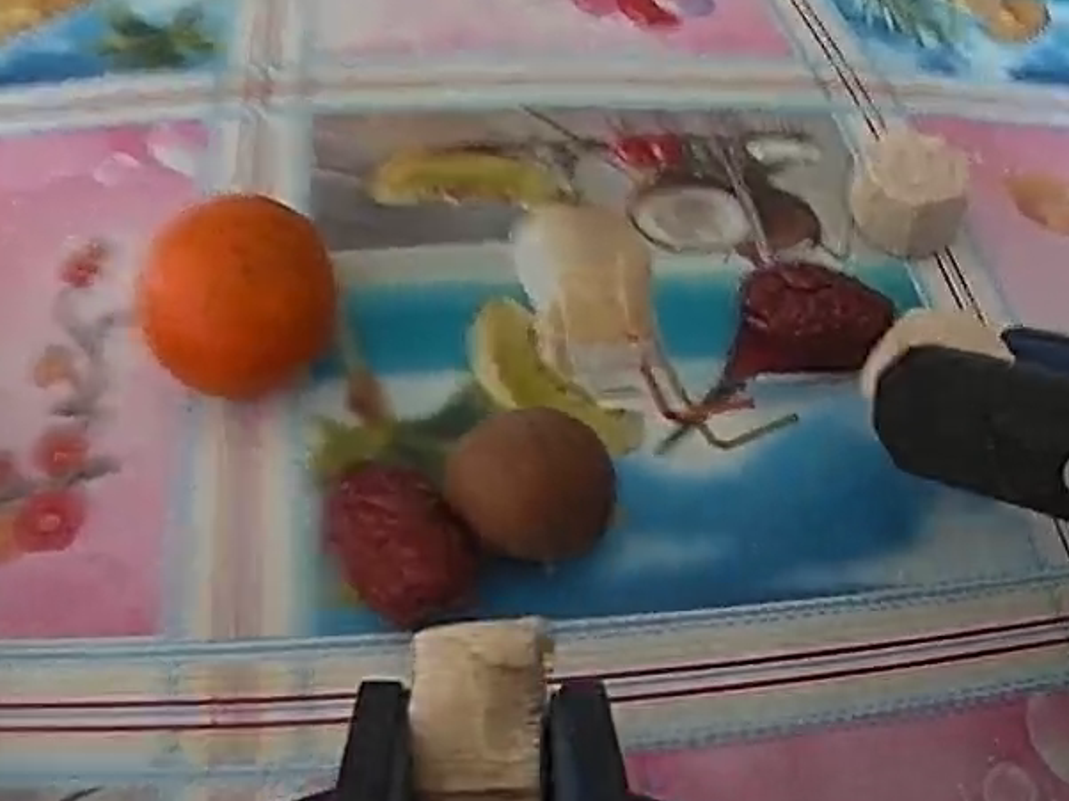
Printed on a clear overhead transparency and flipped over, which side of the brown round fruit seen at 530,480 would the orange seen at 240,293 show up on, right or left?
Answer: Right
If the arm must approach the orange seen at 240,293 from the side without crossing over the brown round fruit seen at 530,480 in the image, should it come from the left or right?
Answer: Left
If the camera moved only as far as the orange seen at 240,293 is away, would it still fall short of the small tan block seen at 480,720?
Answer: No
If a portrait-mode effect kept the foreground crisp and blurred the background, which of the small tan block seen at 480,720 or the orange seen at 240,293 would end up blurrier?
Answer: The orange
